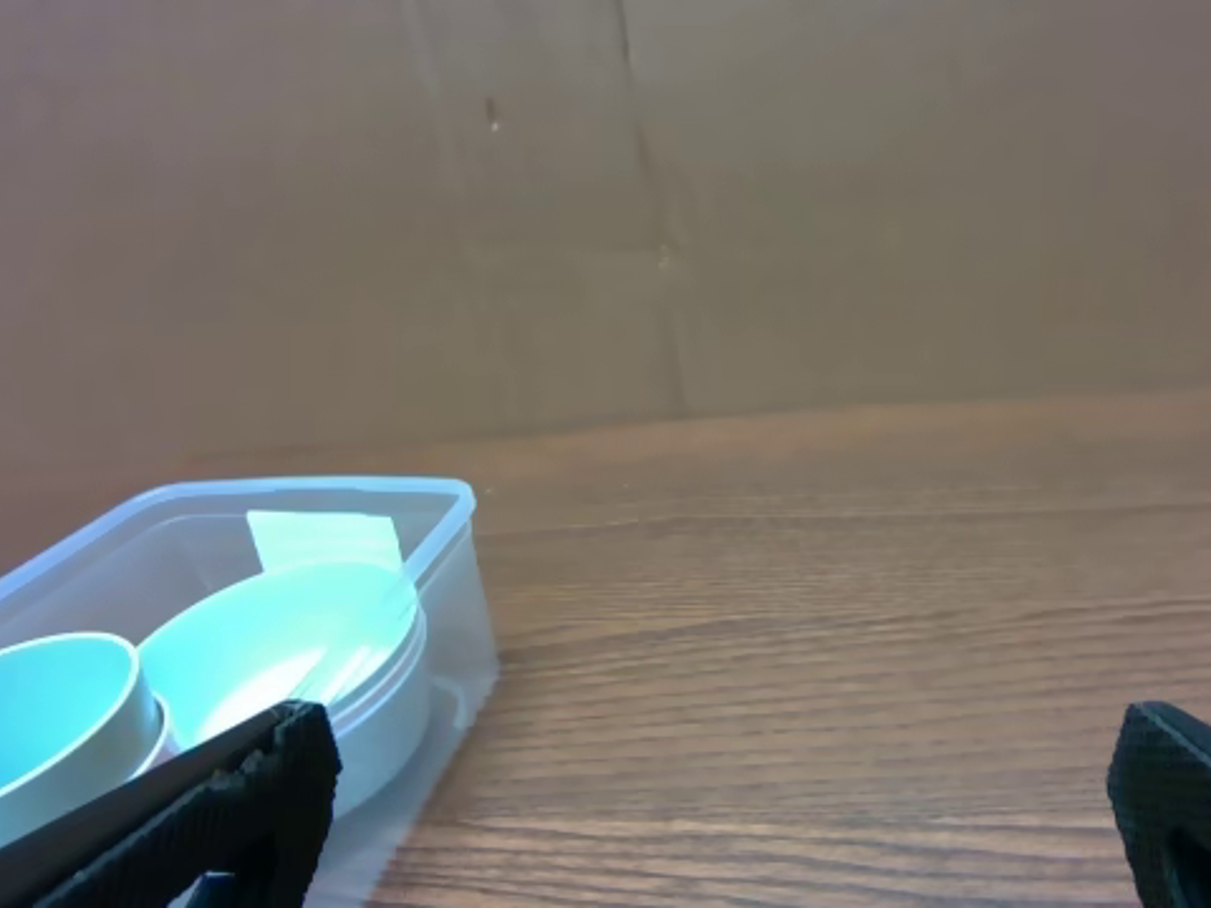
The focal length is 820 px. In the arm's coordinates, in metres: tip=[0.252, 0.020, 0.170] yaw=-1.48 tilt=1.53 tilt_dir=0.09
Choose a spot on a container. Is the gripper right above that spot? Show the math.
Container: at (195, 538)
Going straight down, the gripper lands: below the picture
Error right in the picture ~ -0.269 m
Error up in the picture ~ 0.265 m
Picture right, in the arm's axes = (cos(yaw), sin(yaw)) = (cos(-1.48), sin(-1.48)) = (0.091, -0.996)
Picture up, in the arm's axes = (-sin(yaw), cos(yaw)) = (0.996, 0.091)
Move = error right * picture right + error up * picture up = -0.269 * (0.091, -0.996) + 0.265 * (0.996, 0.091) = (0.239, 0.292) m
New position = tip + move = (0.252, 0.020) + (0.239, 0.292) = (0.491, 0.312) m
Length of the move = sqrt(0.239**2 + 0.292**2) = 0.377 m
Lined up (within 0.02 m)? 0.377 >= 0.02, so no
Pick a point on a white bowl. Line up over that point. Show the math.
White bowl: at (39, 722)
Going straight down, the gripper lands: below the picture
Error right in the picture ~ -0.216 m
Error up in the picture ~ 0.113 m
Picture right, in the arm's axes = (cos(yaw), sin(yaw)) = (cos(-1.48), sin(-1.48)) = (0.091, -0.996)
Picture up, in the arm's axes = (-sin(yaw), cos(yaw)) = (0.996, 0.091)
Move = error right * picture right + error up * picture up = -0.216 * (0.091, -0.996) + 0.113 * (0.996, 0.091) = (0.093, 0.225) m
New position = tip + move = (0.252, 0.020) + (0.093, 0.225) = (0.345, 0.245) m
Length of the move = sqrt(0.093**2 + 0.225**2) = 0.243 m
Already lined up (within 0.02 m)? 0.243 >= 0.02, so no
